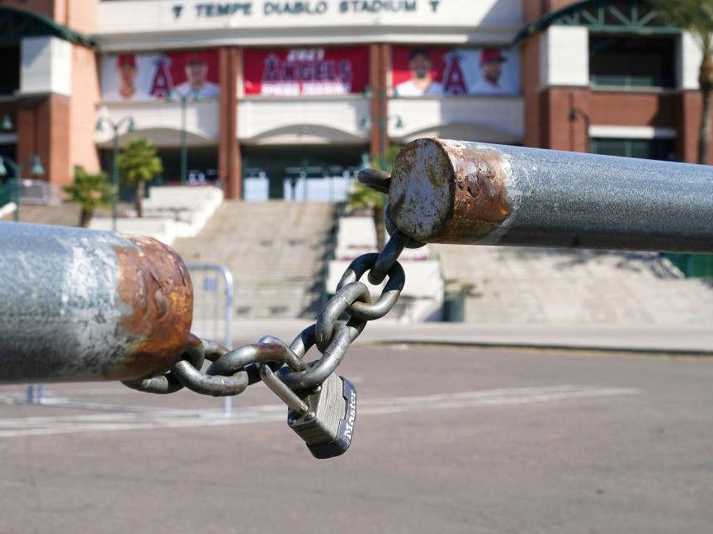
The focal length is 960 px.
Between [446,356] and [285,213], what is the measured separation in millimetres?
28462

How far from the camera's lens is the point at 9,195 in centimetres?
4641

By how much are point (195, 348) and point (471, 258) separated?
3689cm

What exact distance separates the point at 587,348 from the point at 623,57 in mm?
38355

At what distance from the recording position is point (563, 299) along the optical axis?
32.5 meters

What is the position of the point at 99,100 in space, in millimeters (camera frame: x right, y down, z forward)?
(-14784, -9571, 54732)

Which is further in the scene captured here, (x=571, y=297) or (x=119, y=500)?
(x=571, y=297)

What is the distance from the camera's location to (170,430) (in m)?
8.54

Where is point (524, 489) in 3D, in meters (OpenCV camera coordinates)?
(1.07, 1.41, 6.18)

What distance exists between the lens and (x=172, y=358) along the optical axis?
0.97 m

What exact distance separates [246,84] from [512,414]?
1819 inches

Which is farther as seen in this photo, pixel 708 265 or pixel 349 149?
pixel 349 149

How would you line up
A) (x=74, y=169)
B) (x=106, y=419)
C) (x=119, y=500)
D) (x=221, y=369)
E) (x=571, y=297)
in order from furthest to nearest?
(x=74, y=169) → (x=571, y=297) → (x=106, y=419) → (x=119, y=500) → (x=221, y=369)

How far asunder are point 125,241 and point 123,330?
0.09 metres

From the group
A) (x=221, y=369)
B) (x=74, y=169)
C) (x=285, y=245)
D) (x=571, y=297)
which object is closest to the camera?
(x=221, y=369)

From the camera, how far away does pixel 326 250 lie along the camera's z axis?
38.9 meters

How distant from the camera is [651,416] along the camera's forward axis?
31.3ft

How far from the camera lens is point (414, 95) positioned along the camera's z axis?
53.3 m

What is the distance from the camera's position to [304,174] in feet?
181

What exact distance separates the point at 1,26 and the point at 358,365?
43405mm

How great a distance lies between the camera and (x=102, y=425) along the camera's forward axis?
872cm

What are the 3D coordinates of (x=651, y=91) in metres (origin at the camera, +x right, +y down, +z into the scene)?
(15.55, -9.26, 51.54)

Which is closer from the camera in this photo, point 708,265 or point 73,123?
point 708,265
